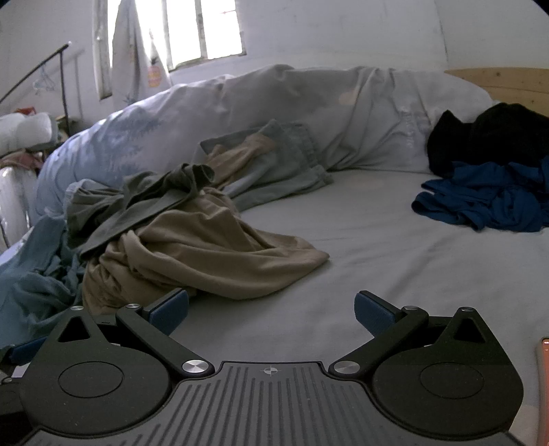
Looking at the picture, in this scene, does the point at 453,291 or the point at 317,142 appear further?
the point at 317,142

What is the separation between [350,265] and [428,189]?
0.335 meters

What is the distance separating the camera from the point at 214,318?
230 mm

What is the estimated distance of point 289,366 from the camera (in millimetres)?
60

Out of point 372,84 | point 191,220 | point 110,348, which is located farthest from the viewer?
point 372,84

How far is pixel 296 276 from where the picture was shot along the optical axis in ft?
0.885

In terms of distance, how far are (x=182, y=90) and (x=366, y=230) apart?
0.608m

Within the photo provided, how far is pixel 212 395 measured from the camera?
48mm

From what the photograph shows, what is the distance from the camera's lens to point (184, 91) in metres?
0.610

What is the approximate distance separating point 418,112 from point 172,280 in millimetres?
720

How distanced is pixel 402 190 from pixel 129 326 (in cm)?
52.8

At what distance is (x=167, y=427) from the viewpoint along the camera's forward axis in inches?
1.42

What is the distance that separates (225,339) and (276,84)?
1.993 feet

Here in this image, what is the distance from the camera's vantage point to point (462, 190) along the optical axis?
41.9 centimetres

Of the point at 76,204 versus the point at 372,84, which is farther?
the point at 372,84

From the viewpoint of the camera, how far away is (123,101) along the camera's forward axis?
1028 millimetres

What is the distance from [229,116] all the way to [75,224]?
427mm

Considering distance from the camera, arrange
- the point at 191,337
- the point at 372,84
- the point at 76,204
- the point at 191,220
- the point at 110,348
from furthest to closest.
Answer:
the point at 372,84
the point at 76,204
the point at 191,220
the point at 191,337
the point at 110,348

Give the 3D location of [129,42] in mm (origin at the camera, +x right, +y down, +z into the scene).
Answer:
(-728, -946, 885)

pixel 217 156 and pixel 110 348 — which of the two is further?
pixel 217 156

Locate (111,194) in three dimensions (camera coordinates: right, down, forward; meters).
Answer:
(-0.303, -0.065, 0.410)

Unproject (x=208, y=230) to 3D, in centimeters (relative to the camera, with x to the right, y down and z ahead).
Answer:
(-6.9, 0.1, 26.6)

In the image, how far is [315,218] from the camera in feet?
1.360
